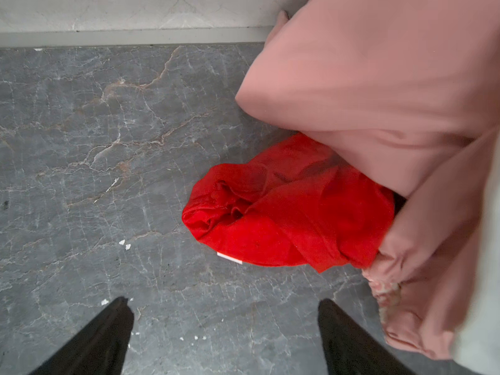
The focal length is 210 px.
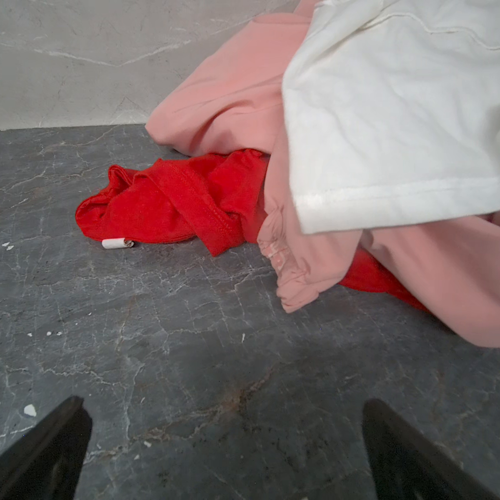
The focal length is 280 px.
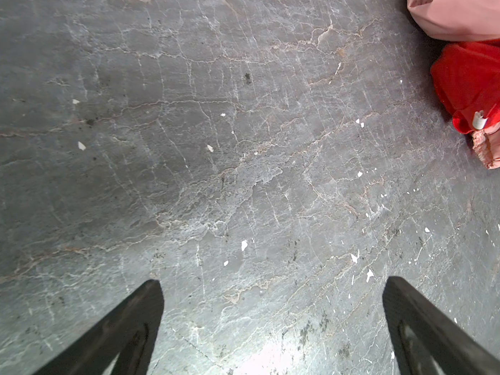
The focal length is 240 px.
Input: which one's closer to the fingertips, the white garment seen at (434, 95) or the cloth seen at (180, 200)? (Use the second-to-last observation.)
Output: The cloth
